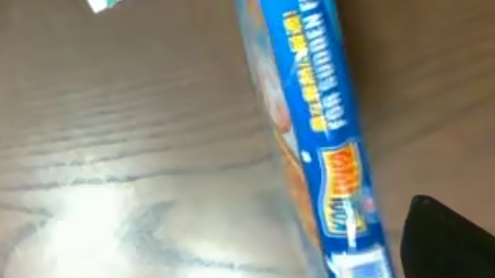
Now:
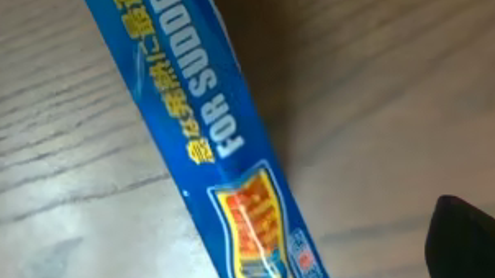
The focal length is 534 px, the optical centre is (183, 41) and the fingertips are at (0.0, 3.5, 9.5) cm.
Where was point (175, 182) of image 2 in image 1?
[292, 146]
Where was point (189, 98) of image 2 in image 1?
[318, 91]
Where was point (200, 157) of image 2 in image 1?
[318, 127]
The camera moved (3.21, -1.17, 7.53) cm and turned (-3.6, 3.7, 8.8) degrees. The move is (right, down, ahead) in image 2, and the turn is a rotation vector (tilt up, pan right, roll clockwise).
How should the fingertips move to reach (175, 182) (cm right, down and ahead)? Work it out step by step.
In image 1: (292, 146)
Lens distortion: small
Corrected for the turn = (292, 146) rotated by (3.6, -3.7, -8.8) degrees = (268, 96)
Parallax in x = 268 - 175 = 93 px
Pixels from centre = 268 - 183 = 85 px
Depth = (focal length × move right - pixels from centre × move ahead) / parallax = (534 × 3.21 - 85 × 7.53) / 93 = (1714.14 - 640.05) / 93 = 1074.09 / 93 = 11.5 cm
Right of the camera = (x - centre x) × depth / focal length = (175 - 183) × 11.5 / 534 = -0.2 cm
Down from the camera = (y - centre y) × depth / focal length = (182 - 41) × 11.5 / 534 = 3.0 cm
Offset = (right, down, depth) - fingertips = (-0.2, 3.0, 11.5) - (0.0, 3.5, 9.5) = (-0.2, -0.5, 2.0) cm
Between the fingers? no
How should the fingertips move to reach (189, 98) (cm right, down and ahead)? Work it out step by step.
In image 1: (318, 91)
Lens distortion: small
Corrected for the turn = (318, 91) rotated by (3.6, -3.7, -8.8) degrees = (285, 39)
Parallax in x = 285 - 189 = 96 px
Pixels from centre = 285 - 183 = 102 px
Depth = (focal length × move right - pixels from centre × move ahead) / parallax = (534 × 3.21 - 102 × 7.53) / 96 = (1714.14 - 768.06) / 96 = 946.08 / 96 = 9.9 cm
Right of the camera = (x - centre x) × depth / focal length = (189 - 183) × 9.9 / 534 = 0.1 cm
Down from the camera = (y - centre y) × depth / focal length = (98 - 41) × 9.9 / 534 = 1.1 cm
Offset = (right, down, depth) - fingertips = (0.1, 1.1, 9.9) - (0.0, 3.5, 9.5) = (0.1, -2.4, 0.4) cm
Between the fingers? no
